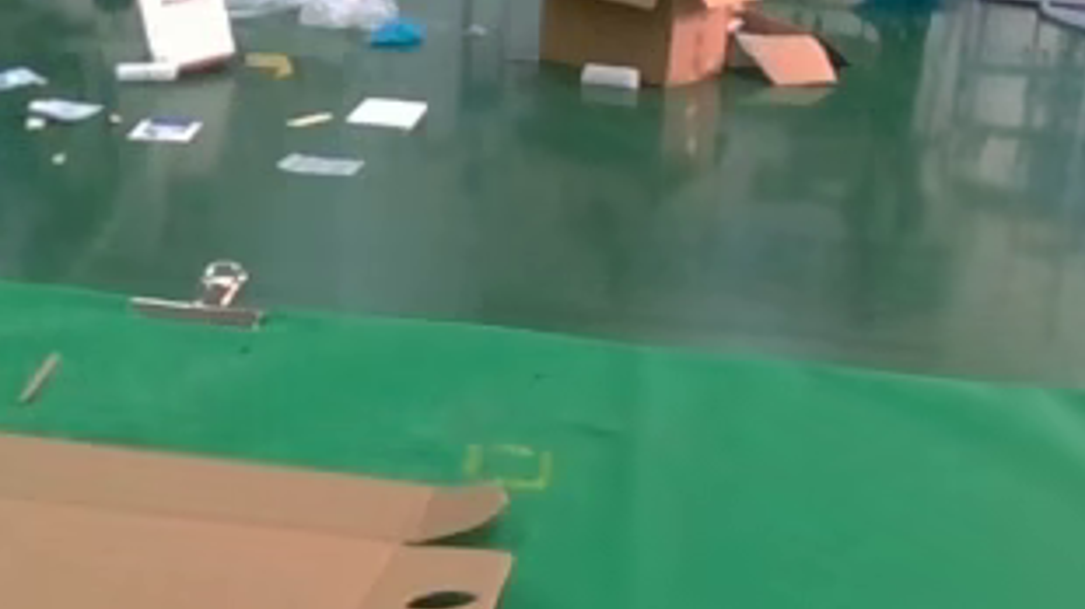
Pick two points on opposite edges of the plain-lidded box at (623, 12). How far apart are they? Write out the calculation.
Real size ≈ 59.0 cm
Edges: (544, 6), (729, 22)
Apparent size = √((729 − 544)² + (22 − 6)²) = 186 px
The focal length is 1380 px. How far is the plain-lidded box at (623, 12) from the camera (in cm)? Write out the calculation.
Distance from the camera = focal length × real size ÷ apparent size = 1380 × 59.0 ÷ 186 = 437.7 cm
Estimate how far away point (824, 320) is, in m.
2.850
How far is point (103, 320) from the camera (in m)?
0.747
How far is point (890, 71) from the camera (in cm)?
449.9
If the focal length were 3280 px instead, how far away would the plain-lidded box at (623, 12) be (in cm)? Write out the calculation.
Distance from the camera = focal length × real size ÷ apparent size = 3280 × 59.0 ÷ 186 = 1040.4 cm
